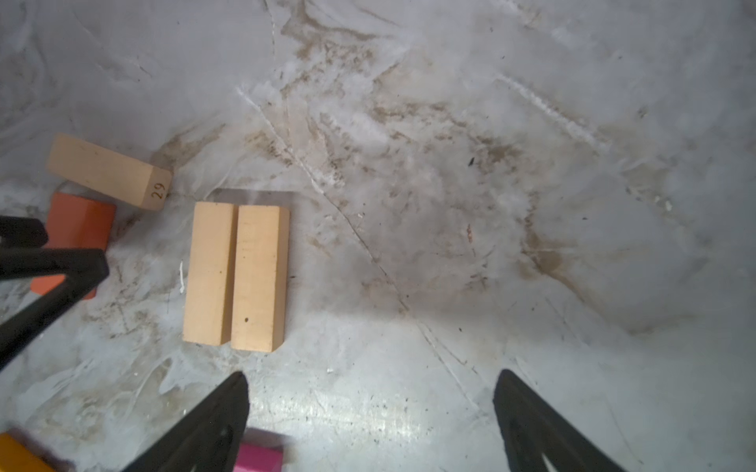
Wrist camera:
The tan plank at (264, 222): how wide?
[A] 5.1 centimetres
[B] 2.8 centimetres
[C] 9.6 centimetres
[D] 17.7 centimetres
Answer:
B
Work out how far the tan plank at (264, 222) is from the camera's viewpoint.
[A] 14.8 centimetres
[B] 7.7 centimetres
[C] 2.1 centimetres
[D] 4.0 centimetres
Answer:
A
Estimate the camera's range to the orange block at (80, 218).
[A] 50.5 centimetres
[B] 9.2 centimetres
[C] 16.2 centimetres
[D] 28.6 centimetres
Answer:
C
